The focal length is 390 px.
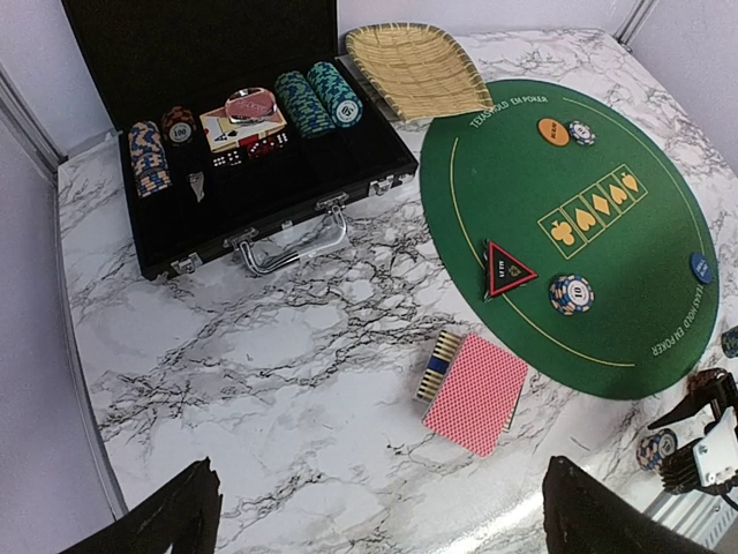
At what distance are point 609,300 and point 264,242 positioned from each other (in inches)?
15.11

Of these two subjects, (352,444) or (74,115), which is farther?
(74,115)

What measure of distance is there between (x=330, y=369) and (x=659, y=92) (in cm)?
84.5

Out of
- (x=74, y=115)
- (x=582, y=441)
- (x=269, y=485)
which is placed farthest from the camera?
(x=74, y=115)

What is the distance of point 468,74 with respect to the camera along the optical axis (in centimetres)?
46.9

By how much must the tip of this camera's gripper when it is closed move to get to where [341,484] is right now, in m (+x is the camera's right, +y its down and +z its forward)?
(-0.030, 0.116, 0.208)

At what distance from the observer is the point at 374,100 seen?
1.528 ft

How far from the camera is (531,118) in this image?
1.606 ft

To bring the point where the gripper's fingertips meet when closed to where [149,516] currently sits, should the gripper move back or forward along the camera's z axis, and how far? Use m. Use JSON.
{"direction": "back", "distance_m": 0.031}

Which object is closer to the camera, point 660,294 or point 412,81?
point 660,294

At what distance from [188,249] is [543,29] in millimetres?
764

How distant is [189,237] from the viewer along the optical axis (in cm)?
35.7

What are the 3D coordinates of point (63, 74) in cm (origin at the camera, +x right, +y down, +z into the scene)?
(-37.1, -24.9, 31.1)

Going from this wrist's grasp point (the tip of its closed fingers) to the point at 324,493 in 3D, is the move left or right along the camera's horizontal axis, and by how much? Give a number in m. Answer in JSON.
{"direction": "left", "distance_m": 0.045}

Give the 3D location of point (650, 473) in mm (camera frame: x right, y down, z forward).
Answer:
(303, 209, 321)

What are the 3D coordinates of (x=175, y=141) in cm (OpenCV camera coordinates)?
(-23.2, -16.6, 39.0)

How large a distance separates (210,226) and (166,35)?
0.217m

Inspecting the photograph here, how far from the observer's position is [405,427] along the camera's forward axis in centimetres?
32.4

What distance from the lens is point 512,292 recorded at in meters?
0.382

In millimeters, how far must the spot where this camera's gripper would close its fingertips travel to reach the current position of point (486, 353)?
245

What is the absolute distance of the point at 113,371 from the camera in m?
0.312

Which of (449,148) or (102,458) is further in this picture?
(449,148)

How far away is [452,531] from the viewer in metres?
0.292

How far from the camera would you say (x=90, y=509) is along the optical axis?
26.4 cm

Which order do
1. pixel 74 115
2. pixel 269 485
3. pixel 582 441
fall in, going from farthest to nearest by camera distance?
pixel 74 115 > pixel 582 441 > pixel 269 485

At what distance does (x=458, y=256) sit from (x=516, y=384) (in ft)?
0.472

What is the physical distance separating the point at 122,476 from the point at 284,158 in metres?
0.361
